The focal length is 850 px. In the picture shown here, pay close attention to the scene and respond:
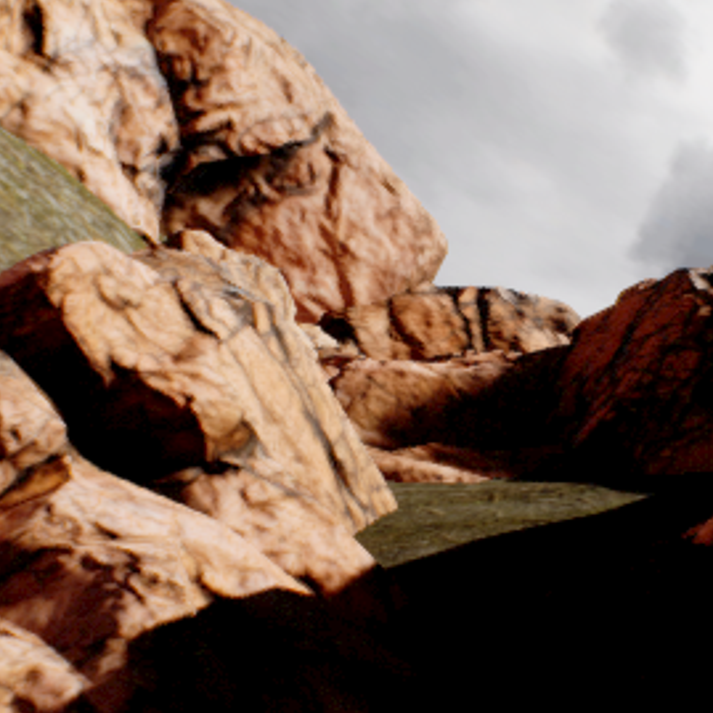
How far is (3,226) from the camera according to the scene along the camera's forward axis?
3273 cm

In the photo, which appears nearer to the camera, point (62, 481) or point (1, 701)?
point (1, 701)

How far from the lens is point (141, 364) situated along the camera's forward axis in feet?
54.7

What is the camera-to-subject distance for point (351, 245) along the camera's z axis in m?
64.6

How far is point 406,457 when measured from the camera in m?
29.6

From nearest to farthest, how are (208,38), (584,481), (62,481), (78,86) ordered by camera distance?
(62,481) < (584,481) < (78,86) < (208,38)

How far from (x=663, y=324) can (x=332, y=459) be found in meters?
17.9

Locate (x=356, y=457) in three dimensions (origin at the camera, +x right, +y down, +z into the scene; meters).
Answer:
(0.12, 2.61, 22.45)

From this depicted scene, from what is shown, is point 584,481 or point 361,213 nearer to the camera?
point 584,481

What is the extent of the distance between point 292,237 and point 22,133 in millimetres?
20293

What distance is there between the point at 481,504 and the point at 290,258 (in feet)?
137

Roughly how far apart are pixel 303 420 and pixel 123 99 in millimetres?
38671

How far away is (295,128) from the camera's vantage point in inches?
2390

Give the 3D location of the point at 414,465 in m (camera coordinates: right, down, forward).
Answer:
(2.07, 3.62, 28.50)

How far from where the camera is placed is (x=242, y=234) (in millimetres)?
61214

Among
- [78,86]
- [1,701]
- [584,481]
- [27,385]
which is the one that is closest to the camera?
[1,701]

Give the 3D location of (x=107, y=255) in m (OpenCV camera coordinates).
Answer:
(-4.72, -1.99, 17.71)

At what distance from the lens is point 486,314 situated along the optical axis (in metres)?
65.6

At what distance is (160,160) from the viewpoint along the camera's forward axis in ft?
184

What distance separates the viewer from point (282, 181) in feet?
204

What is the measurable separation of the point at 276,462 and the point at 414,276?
5167 cm

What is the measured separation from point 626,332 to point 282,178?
33.9 m

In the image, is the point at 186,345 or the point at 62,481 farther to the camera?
the point at 186,345
